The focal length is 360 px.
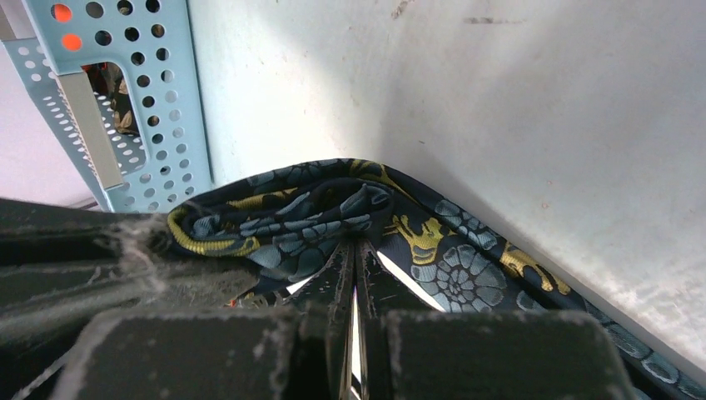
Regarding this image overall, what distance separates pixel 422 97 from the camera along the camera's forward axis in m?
0.13

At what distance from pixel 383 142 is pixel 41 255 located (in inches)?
4.79

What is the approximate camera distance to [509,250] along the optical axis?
0.13 meters

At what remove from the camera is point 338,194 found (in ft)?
0.45

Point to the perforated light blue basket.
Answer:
(124, 108)

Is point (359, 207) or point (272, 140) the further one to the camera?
point (272, 140)

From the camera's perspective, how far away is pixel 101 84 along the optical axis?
39.5 centimetres

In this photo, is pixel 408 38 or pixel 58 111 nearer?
pixel 408 38

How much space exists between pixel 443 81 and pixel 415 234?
0.06 metres

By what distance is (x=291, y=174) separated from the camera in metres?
0.13

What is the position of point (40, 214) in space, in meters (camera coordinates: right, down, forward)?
(-0.090, 0.004, 0.100)

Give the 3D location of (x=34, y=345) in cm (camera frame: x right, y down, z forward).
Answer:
(-8.0, 3.6, 8.8)

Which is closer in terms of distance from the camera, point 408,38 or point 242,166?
point 408,38

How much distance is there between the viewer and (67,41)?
0.19 metres

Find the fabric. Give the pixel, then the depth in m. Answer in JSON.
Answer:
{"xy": [316, 213], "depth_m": 0.132}

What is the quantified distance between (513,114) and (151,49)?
22.3cm

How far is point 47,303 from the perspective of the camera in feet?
0.28

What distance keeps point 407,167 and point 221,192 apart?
2.95 inches

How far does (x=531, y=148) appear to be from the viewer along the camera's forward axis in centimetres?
11.1
